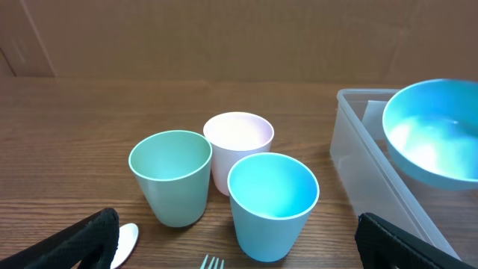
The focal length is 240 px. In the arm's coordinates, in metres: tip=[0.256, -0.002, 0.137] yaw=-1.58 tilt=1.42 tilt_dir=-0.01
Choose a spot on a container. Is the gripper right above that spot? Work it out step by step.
Container: pixel (420, 211)
Spot straight below the gripper: below the picture
Gap right in the picture: about 0.136 m
Gap up in the picture: about 0.055 m
Picture right, in the arm's axes = (cos(yaw), sin(yaw)) = (cos(-1.58), sin(-1.58)) = (-0.009, -1.000)
Picture up, in the arm's axes = (-sin(yaw), cos(yaw)) = (1.000, -0.009)
Move = gap right * picture right + gap up * picture up = 0.136 * (-0.009, -1.000) + 0.055 * (1.000, -0.009) = (0.054, -0.136) m
Goal = tip + move = (0.256, -0.002) + (0.054, -0.136) = (0.310, -0.138) m
Length of the move = sqrt(0.054^2 + (-0.136)^2) = 0.146 m
Lined up (within 0.02 m)? 0.146 >= 0.02, so no
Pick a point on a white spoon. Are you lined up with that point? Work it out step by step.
White spoon: pixel (128, 230)
Spot straight below the gripper: below the picture
Gap right in the picture: about -0.110 m
Gap up in the picture: about 0.090 m
Picture right, in the arm's axes = (cos(yaw), sin(yaw)) = (cos(-1.58), sin(-1.58)) = (-0.009, -1.000)
Picture up, in the arm's axes = (-sin(yaw), cos(yaw)) = (1.000, -0.009)
Move = gap right * picture right + gap up * picture up = -0.110 * (-0.009, -1.000) + 0.090 * (1.000, -0.009) = (0.091, 0.109) m
Goal = tip + move = (0.256, -0.002) + (0.091, 0.109) = (0.347, 0.107) m
Length of the move = sqrt(0.091^2 + 0.109^2) = 0.142 m
Lined up (within 0.02 m)? 0.142 >= 0.02, so no
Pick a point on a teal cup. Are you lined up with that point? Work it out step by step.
Teal cup: pixel (169, 157)
Spot straight below the gripper: below the picture
Gap right in the picture: about -0.076 m
Gap up in the picture: about 0.152 m
Picture right, in the arm's axes = (cos(yaw), sin(yaw)) = (cos(-1.58), sin(-1.58)) = (-0.009, -1.000)
Picture up, in the arm's axes = (-sin(yaw), cos(yaw)) = (1.000, -0.009)
Move = gap right * picture right + gap up * picture up = -0.076 * (-0.009, -1.000) + 0.152 * (1.000, -0.009) = (0.153, 0.075) m
Goal = tip + move = (0.256, -0.002) + (0.153, 0.075) = (0.409, 0.073) m
Length of the move = sqrt(0.153^2 + 0.075^2) = 0.170 m
Lined up (within 0.02 m)? 0.170 >= 0.02, so no
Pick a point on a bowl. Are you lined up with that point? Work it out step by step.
Bowl: pixel (430, 112)
Spot straight below the gripper: below the picture
Gap right in the picture: about 0.229 m
Gap up in the picture: about 0.193 m
Picture right, in the arm's axes = (cos(yaw), sin(yaw)) = (cos(-1.58), sin(-1.58)) = (-0.009, -1.000)
Picture up, in the arm's axes = (-sin(yaw), cos(yaw)) = (1.000, -0.009)
Move = gap right * picture right + gap up * picture up = 0.229 * (-0.009, -1.000) + 0.193 * (1.000, -0.009) = (0.191, -0.231) m
Goal = tip + move = (0.256, -0.002) + (0.191, -0.231) = (0.447, -0.233) m
Length of the move = sqrt(0.191^2 + (-0.231)^2) = 0.300 m
Lined up (within 0.02 m)? 0.300 >= 0.02, so no
